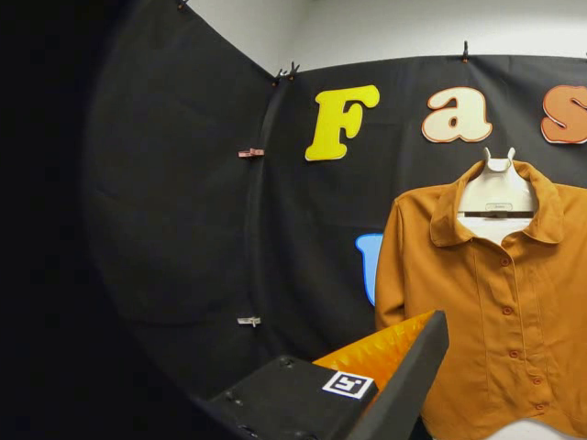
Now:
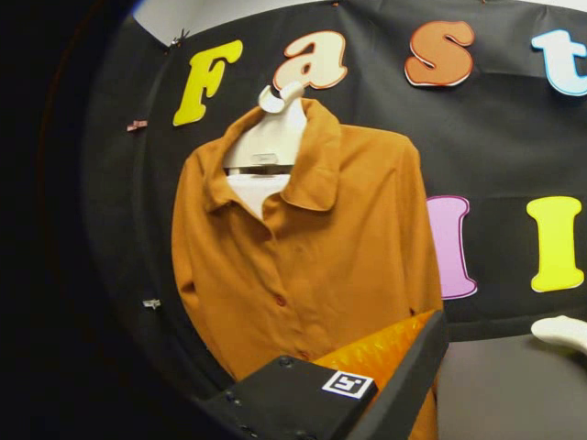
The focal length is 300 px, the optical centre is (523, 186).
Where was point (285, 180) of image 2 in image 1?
[524, 222]
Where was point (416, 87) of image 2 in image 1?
[552, 144]
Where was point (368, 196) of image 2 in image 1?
[583, 233]
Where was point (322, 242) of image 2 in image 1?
[549, 265]
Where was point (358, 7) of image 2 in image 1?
[487, 65]
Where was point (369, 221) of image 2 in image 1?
[584, 250]
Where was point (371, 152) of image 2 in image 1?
[580, 203]
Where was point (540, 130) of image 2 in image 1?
out of view
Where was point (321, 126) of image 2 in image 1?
[544, 184]
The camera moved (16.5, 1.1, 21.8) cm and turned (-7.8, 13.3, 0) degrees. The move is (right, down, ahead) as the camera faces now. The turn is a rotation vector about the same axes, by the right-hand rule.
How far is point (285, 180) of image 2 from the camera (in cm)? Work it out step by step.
In image 1: (524, 222)
Lens distortion: too large to triangulate
Estimated depth ≈ 27.9 cm
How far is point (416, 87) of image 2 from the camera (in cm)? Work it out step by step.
In image 1: (552, 144)
Lens distortion: too large to triangulate
Estimated depth ≈ 75.5 cm
